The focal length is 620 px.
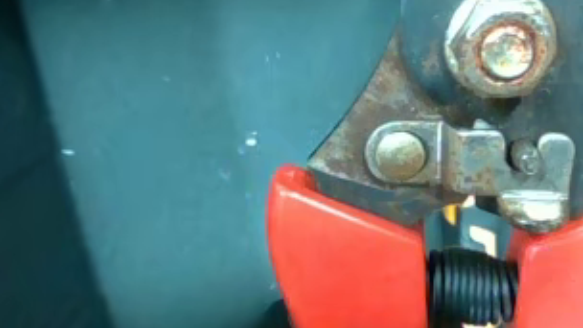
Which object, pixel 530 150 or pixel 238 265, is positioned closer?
pixel 530 150

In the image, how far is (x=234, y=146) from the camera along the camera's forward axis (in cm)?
17.5

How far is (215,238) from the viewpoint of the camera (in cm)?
18.3

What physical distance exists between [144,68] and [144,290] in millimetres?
64

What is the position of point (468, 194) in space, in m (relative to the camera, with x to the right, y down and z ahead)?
(0.023, 0.004, 0.078)

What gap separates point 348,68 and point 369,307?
96 mm

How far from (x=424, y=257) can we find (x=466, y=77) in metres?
0.025

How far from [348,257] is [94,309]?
12.2 cm

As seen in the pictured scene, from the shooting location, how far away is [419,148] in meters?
0.077

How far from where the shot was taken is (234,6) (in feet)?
0.538

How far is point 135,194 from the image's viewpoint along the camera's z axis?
0.590 ft

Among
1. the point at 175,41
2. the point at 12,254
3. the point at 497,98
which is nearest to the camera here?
the point at 497,98

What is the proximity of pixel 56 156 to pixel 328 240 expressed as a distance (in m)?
0.117

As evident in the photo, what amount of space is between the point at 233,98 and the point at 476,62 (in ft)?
0.354

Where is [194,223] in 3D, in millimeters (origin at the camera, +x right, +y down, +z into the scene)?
(-27, 16, 181)

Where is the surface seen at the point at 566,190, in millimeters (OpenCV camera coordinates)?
(35, 4, 77)

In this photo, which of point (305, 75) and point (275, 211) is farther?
point (305, 75)

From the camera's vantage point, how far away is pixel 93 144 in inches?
6.93

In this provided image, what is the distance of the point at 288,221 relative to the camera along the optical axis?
0.267ft

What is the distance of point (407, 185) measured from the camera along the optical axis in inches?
3.14

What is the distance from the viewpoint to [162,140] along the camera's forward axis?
17.5cm

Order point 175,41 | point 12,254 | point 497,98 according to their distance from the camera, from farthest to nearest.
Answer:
point 175,41 > point 12,254 > point 497,98

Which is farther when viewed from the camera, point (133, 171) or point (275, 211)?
point (133, 171)
